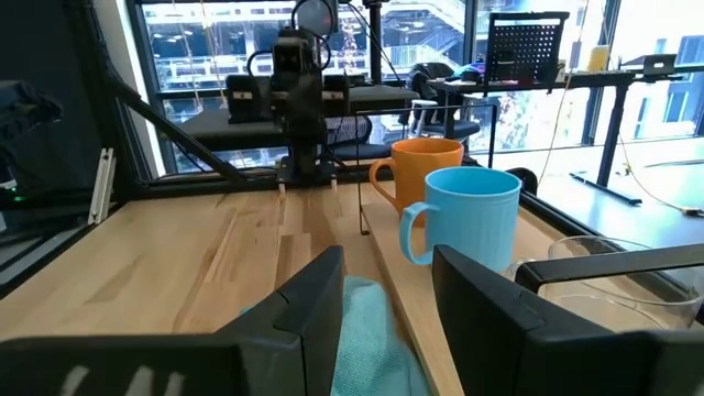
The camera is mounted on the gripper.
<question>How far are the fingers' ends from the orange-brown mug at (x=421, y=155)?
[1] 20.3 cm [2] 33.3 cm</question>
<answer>[2]</answer>
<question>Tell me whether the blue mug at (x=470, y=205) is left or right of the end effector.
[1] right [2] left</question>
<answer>[1]</answer>
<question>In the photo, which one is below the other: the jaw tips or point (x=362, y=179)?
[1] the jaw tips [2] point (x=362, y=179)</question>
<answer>[1]</answer>
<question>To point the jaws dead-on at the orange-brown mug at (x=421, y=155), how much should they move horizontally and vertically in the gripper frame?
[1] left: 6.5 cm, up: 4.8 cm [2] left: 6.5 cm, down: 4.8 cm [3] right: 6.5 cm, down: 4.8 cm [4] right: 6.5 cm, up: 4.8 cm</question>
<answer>[3]</answer>
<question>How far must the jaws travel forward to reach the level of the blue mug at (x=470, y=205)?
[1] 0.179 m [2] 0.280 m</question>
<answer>[1]</answer>
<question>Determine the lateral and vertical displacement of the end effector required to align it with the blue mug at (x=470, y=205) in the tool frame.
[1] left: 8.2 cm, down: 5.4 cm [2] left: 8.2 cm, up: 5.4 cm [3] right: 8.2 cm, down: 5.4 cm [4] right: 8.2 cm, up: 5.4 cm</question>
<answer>[3]</answer>
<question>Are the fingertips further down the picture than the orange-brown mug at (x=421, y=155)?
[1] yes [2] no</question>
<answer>[1]</answer>
